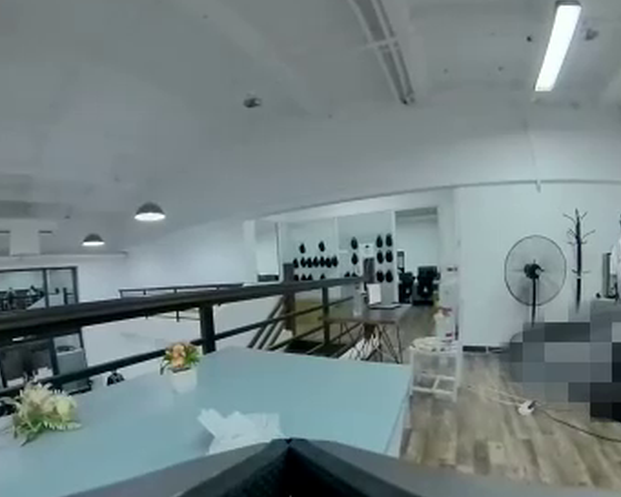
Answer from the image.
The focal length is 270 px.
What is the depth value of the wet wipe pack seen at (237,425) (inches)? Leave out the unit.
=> 14.6
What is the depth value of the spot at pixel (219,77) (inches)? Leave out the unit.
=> 118.1
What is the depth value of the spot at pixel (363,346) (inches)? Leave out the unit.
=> 128.7
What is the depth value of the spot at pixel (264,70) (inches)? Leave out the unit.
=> 116.2
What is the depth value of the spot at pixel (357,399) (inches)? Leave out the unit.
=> 24.0
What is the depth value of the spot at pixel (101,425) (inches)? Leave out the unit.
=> 16.2
